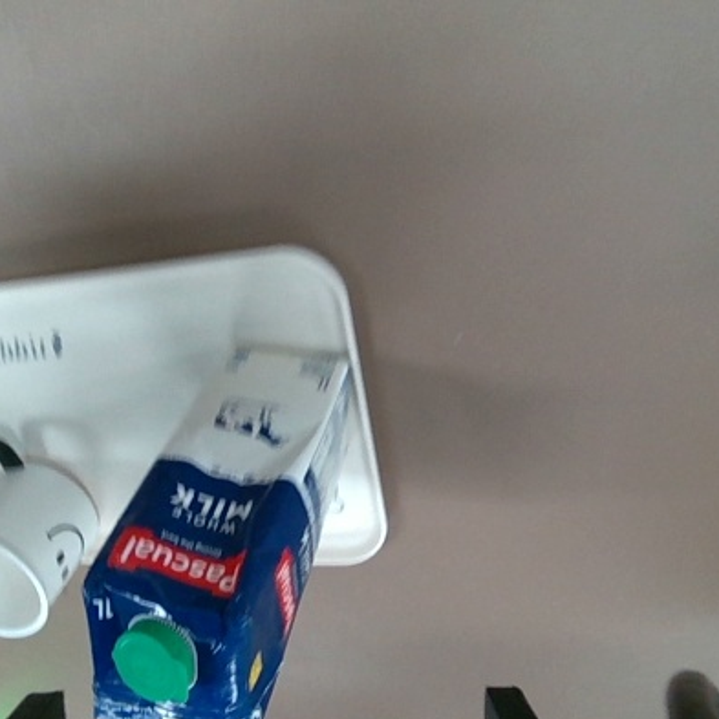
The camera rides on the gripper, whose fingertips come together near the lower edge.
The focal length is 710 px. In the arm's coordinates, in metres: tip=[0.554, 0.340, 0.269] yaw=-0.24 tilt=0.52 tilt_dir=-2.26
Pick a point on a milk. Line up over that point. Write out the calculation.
Milk: pixel (216, 569)
Where the gripper would land: (417, 286)
Error right in the picture ≈ -0.053 m
Error up in the picture ≈ -0.054 m
Picture right, in the arm's axes = (cos(yaw), sin(yaw)) = (cos(-0.24), sin(-0.24)) = (0.971, -0.238)
Picture up, in the arm's axes = (-sin(yaw), cos(yaw)) = (0.238, 0.971)
Move = error right * picture right + error up * picture up = -0.053 * (0.971, -0.238) + (-0.054) * (0.238, 0.971) = (-0.064, -0.040) m
Target = tip + move = (0.554, 0.340) + (-0.064, -0.040) = (0.490, 0.300) m
Distance to move = sqrt((-0.064)^2 + (-0.040)^2) = 0.075 m
Already lined up (within 0.02 m)? 0.075 >= 0.02, so no
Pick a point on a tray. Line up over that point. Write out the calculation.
Tray: pixel (101, 330)
Where the gripper would land: (417, 286)
Error right in the picture ≈ -0.191 m
Error up in the picture ≈ -0.041 m
Picture right, in the arm's axes = (cos(yaw), sin(yaw)) = (cos(-0.24), sin(-0.24)) = (0.971, -0.238)
Picture up, in the arm's axes = (-sin(yaw), cos(yaw)) = (0.238, 0.971)
Move = error right * picture right + error up * picture up = -0.191 * (0.971, -0.238) + (-0.041) * (0.238, 0.971) = (-0.195, 0.006) m
Target = tip + move = (0.554, 0.340) + (-0.195, 0.006) = (0.359, 0.346) m
Distance to move = sqrt((-0.195)^2 + 0.006^2) = 0.195 m
Already lined up (within 0.02 m)? 0.195 >= 0.02, so no
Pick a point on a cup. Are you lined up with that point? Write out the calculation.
Cup: pixel (8, 551)
Where the gripper would land: (417, 286)
Error right in the picture ≈ -0.224 m
Error up in the picture ≈ -0.149 m
Picture right, in the arm's axes = (cos(yaw), sin(yaw)) = (cos(-0.24), sin(-0.24)) = (0.971, -0.238)
Picture up, in the arm's axes = (-sin(yaw), cos(yaw)) = (0.238, 0.971)
Move = error right * picture right + error up * picture up = -0.224 * (0.971, -0.238) + (-0.149) * (0.238, 0.971) = (-0.253, -0.091) m
Target = tip + move = (0.554, 0.340) + (-0.253, -0.091) = (0.301, 0.249) m
Distance to move = sqrt((-0.253)^2 + (-0.091)^2) = 0.269 m
Lined up (within 0.02 m)? 0.269 >= 0.02, so no
